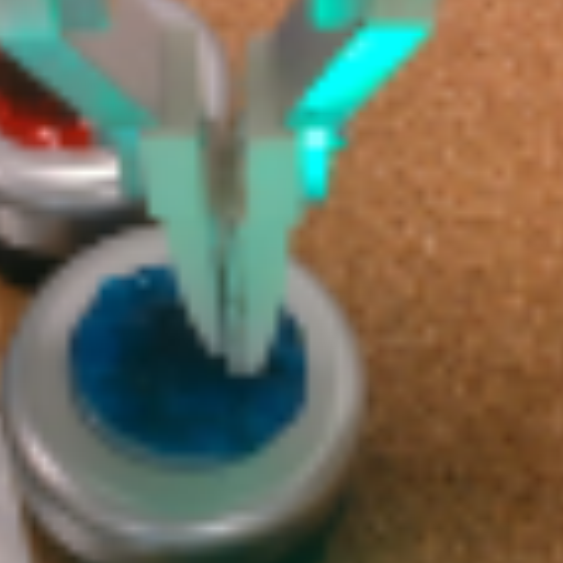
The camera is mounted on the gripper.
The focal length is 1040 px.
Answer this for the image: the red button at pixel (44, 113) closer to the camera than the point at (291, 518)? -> no
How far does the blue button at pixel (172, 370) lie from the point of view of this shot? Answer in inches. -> 7.1 inches
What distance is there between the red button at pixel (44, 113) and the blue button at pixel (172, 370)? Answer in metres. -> 0.072 metres
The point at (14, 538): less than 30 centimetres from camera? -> no
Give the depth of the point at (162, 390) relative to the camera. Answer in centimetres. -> 17.8 centimetres
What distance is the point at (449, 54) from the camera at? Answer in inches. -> 11.2 inches
